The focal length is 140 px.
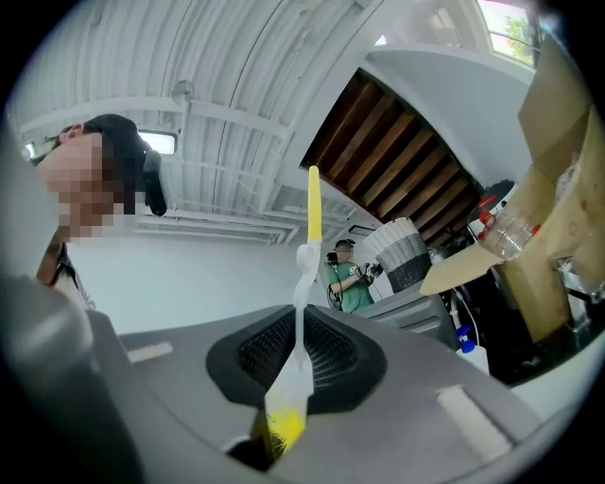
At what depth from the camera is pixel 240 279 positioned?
6.077 feet

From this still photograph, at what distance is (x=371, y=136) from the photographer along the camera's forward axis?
1.320 meters

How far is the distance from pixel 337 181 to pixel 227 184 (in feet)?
4.694

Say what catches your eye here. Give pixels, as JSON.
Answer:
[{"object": "handle", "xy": [300, 285]}]

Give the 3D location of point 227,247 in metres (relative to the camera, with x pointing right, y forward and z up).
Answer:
(-1.144, 2.015, -0.163)

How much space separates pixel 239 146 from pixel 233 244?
4.566ft

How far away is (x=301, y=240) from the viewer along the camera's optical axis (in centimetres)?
285.8

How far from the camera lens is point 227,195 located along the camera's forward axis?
5.855 ft

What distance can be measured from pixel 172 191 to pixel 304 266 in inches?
87.39

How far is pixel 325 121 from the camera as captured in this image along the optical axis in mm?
1355

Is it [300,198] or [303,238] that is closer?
[300,198]

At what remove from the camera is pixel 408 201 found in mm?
1676

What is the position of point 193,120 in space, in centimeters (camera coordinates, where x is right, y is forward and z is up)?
(-106.7, 95.1, 113.0)

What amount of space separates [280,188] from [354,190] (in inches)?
37.82

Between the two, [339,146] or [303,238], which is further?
[303,238]

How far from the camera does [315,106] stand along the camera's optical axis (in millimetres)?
1069

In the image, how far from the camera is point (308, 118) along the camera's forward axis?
3.800 ft

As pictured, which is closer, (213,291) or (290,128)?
(290,128)
